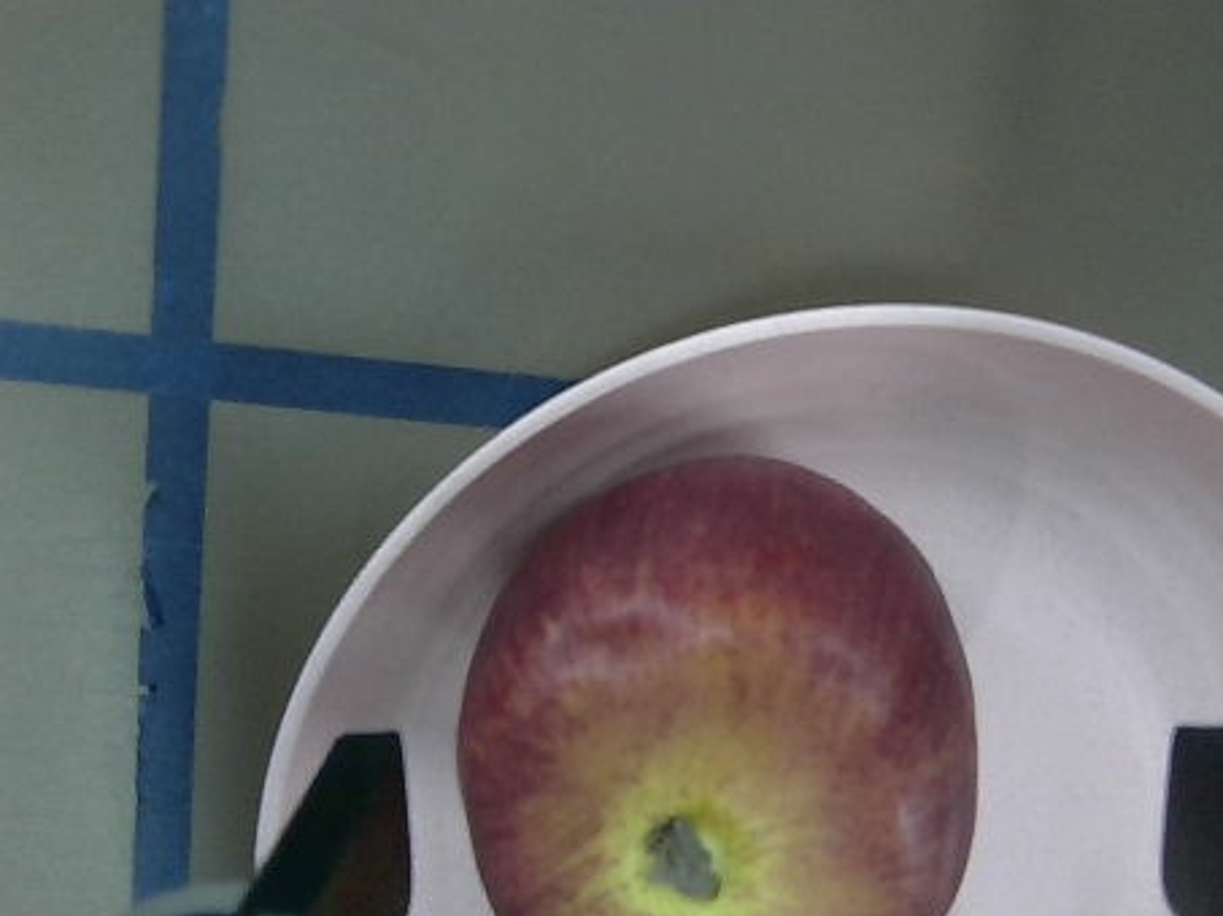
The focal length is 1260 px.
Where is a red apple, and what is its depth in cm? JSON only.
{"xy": [719, 714], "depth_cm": 15.1}
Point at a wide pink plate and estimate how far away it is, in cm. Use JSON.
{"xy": [1146, 566], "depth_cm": 21.4}
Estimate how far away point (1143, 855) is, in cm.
23.3
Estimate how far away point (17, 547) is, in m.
0.21
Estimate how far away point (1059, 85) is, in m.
0.20
